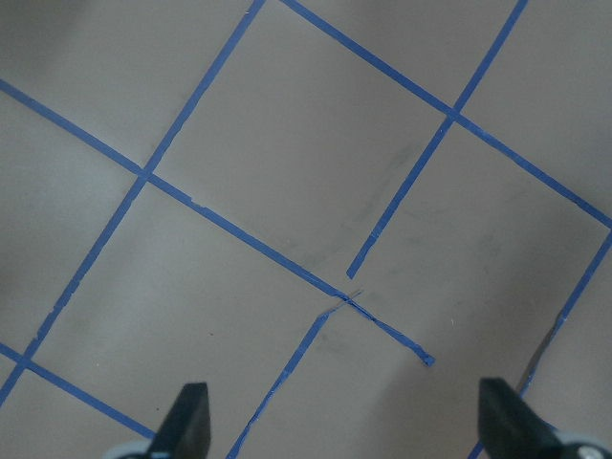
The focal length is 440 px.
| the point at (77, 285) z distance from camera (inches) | 18.7 |
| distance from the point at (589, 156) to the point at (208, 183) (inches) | 17.0 |
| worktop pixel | (286, 143) |
